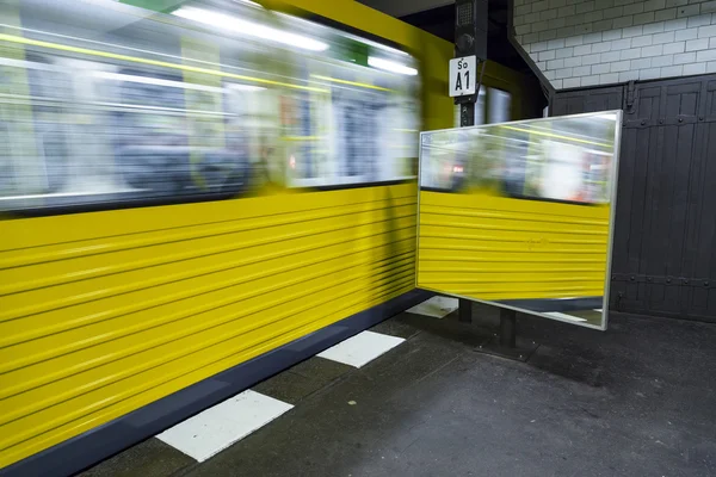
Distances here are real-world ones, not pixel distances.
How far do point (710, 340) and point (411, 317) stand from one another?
2.30 meters

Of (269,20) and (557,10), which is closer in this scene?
(269,20)

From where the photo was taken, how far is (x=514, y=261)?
305cm

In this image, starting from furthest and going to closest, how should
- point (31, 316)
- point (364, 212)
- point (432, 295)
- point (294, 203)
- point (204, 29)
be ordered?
point (432, 295), point (364, 212), point (294, 203), point (204, 29), point (31, 316)

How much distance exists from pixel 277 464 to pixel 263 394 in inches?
26.6

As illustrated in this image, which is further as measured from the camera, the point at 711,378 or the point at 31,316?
the point at 711,378

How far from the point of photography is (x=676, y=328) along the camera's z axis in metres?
3.70

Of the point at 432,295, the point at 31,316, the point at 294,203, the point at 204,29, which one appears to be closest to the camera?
the point at 31,316

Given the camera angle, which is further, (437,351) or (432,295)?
(432,295)

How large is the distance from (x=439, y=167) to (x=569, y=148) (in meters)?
0.99

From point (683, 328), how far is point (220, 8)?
4.16 metres

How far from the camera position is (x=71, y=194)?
6.26 feet

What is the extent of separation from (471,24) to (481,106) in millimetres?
1392

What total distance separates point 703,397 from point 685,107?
2.43 metres

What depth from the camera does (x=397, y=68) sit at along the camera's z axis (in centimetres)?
381

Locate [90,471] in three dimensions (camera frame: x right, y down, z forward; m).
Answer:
(-1.21, 1.05, 2.03)

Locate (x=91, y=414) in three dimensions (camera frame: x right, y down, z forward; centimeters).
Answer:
(-121, 80, 205)

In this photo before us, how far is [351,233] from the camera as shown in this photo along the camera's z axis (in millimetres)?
3520

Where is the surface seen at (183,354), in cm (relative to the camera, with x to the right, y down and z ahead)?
(-94, 62, 242)

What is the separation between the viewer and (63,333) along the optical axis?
6.33ft

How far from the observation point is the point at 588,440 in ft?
7.20

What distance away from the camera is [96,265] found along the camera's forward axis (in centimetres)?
201

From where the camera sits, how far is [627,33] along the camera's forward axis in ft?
13.0
